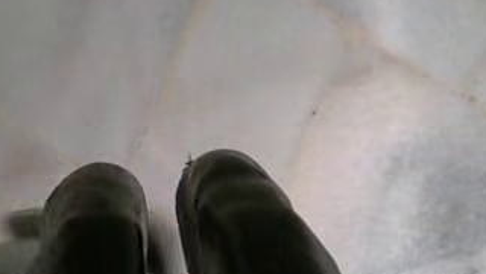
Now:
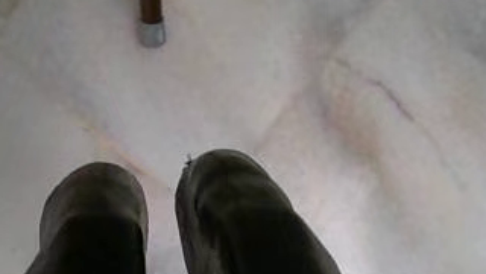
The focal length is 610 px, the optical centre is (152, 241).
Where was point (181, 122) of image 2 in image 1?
[434, 1]
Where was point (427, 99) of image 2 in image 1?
out of view
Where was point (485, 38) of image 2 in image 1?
out of view
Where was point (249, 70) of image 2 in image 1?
out of view
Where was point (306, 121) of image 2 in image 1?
out of view
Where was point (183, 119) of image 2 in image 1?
out of view
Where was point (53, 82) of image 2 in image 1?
out of view
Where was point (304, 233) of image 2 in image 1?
on the gripper
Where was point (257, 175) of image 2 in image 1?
on the gripper
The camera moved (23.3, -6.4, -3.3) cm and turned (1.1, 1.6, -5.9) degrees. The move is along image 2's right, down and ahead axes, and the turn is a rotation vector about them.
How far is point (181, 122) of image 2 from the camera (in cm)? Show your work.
Same point in image 1: (434, 1)
Lens distortion: small
Corrected for the turn = (434, 1) rotated by (-1.1, -1.6, 5.9) degrees = (434, 46)
Disparity in x = 434 - 181 = 253 px
Pixels from centre = 434 - 152 = 282 px
Depth = (focal length × move right - pixels from centre × move ahead) / disparity = (610 × 23.3 - 282 × (-3.3)) / 253 = (14213 - (-930.6)) / 253 = 15143.6 / 253 = 59.9 cm
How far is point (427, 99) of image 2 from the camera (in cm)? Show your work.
Same point in image 1: out of view, so can't triangulate
Estimated depth ≈ 59.4 cm
